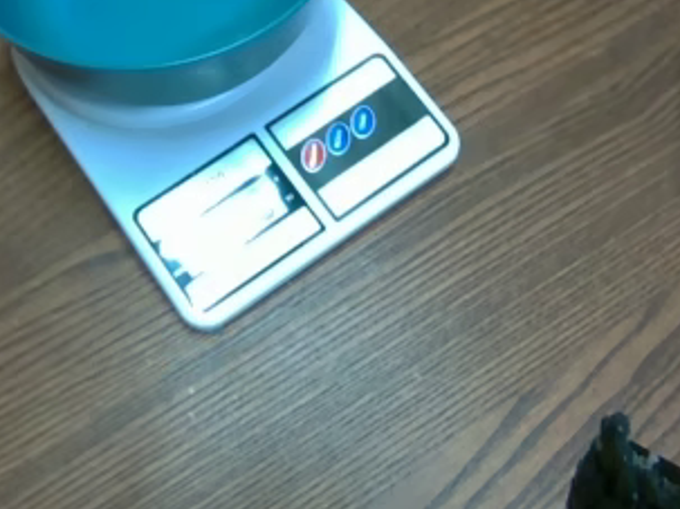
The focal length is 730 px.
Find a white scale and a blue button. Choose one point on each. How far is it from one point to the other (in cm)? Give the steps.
White scale: at (245, 176), depth ≈ 33.0 cm
Blue button: at (364, 122), depth ≈ 33.7 cm
Difference across the image ≈ 6.1 cm
Depth difference = 33.7 - 33.0 = 0.7 cm
Distance = √(difference across the image² + depth difference²) = √(6.1² + 0.7²) = 6.1 cm
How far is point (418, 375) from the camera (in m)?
0.31
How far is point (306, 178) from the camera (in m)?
0.33
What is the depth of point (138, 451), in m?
0.31
